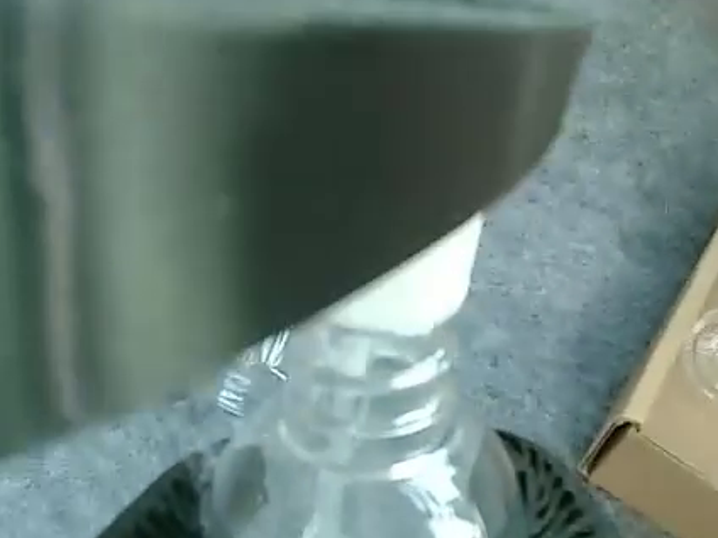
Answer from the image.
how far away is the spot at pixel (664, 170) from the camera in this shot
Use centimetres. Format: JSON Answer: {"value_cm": 28.5}
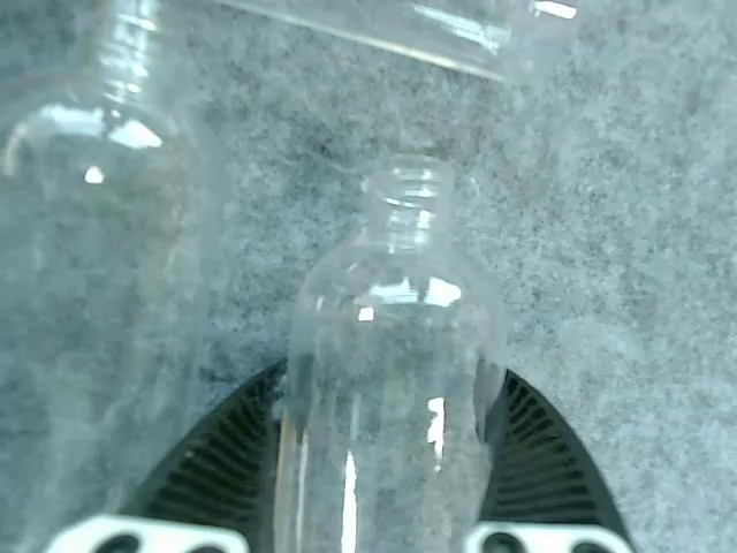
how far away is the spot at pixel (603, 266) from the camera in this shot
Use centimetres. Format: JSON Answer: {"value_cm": 14.5}
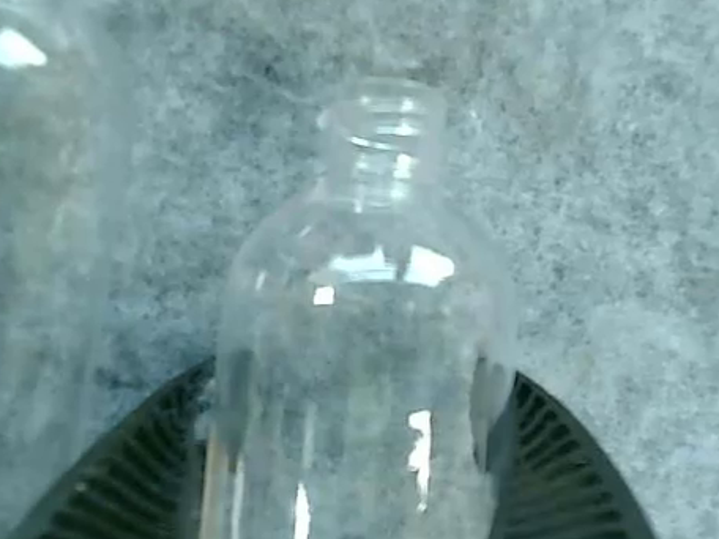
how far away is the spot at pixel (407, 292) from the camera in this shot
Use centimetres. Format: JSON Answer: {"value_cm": 12.3}
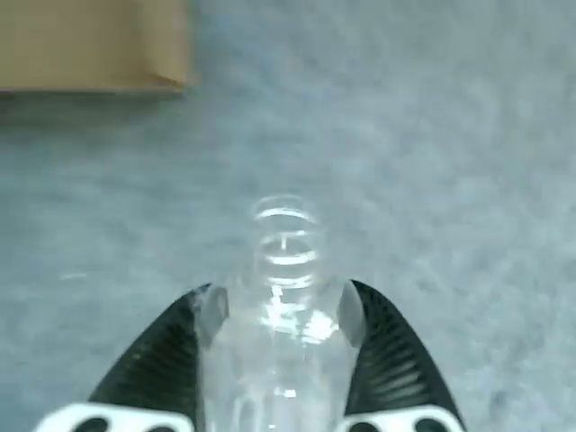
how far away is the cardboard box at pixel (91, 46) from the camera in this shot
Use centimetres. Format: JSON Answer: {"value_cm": 17.8}
